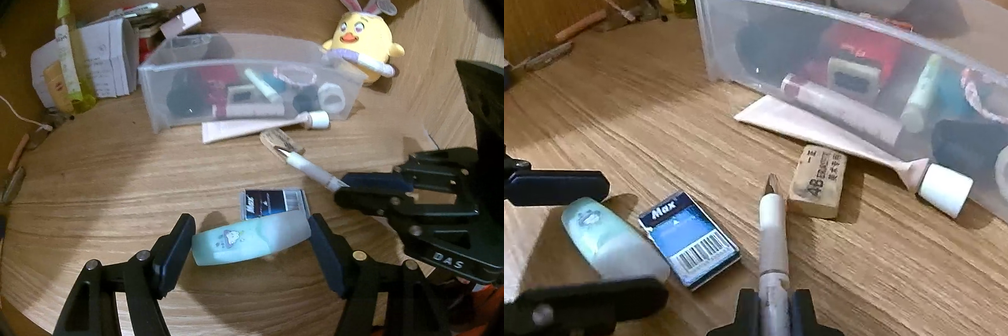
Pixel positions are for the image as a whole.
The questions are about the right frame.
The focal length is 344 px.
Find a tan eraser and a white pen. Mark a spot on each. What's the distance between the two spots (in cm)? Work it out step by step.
Tan eraser: pixel (817, 181), depth ≈ 16.4 cm
White pen: pixel (773, 236), depth ≈ 13.6 cm
Gap across the image ≈ 3.3 cm
Depth gap = 16.4 − 13.6 = 2.8 cm
Distance = √(gap across the image² + depth gap²) = √(3.3² + 2.8²) = 4.3 cm
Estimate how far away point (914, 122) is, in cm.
16.0
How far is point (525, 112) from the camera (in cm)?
25.3
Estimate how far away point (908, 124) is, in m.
0.164
